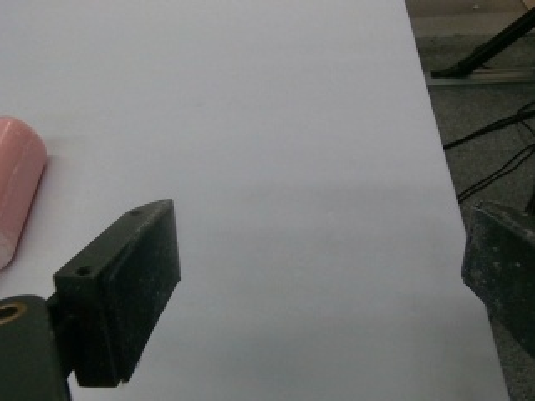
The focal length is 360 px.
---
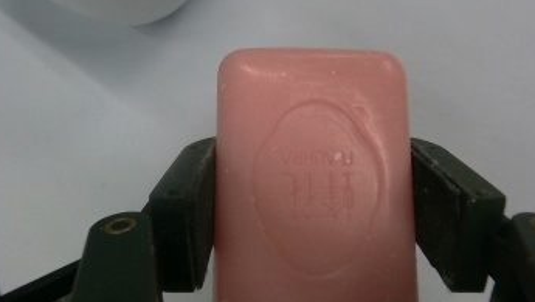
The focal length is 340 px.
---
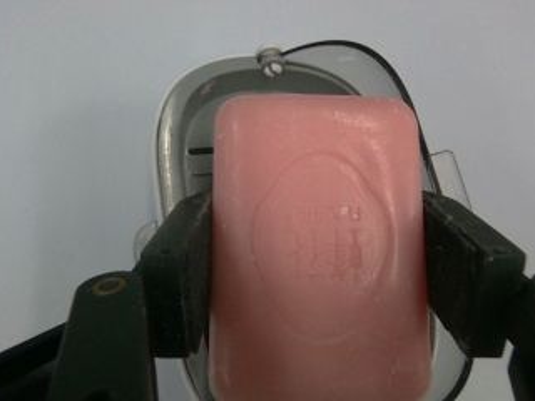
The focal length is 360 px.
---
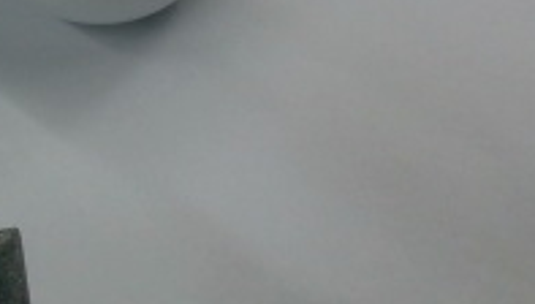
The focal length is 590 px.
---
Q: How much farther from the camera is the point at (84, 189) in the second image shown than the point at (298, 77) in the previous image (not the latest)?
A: 2.7 cm
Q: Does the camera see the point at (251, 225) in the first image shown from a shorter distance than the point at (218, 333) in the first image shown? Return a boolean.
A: False
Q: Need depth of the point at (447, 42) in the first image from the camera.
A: 114.1 cm
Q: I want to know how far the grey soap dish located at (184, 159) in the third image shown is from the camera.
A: 10.4 cm
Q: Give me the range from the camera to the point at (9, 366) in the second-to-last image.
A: 6.3 cm
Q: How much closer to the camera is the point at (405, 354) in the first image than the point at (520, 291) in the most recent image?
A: 3.5 cm
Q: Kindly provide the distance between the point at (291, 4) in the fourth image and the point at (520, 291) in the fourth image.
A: 11.5 cm
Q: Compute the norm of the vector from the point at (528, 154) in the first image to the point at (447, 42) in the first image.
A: 47.7 cm
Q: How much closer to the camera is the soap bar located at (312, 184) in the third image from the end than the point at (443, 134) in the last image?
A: 8.9 cm
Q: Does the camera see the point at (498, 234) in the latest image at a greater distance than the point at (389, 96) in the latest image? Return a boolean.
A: False
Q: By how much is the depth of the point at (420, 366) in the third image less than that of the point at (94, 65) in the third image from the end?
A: 9.4 cm
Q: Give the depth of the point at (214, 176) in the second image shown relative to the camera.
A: 8.7 cm
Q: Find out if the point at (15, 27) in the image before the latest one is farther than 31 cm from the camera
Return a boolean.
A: False
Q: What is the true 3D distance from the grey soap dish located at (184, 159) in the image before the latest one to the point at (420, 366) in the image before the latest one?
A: 7.9 cm
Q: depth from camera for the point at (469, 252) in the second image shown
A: 6.8 cm
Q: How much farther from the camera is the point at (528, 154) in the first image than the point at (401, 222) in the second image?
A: 81.2 cm
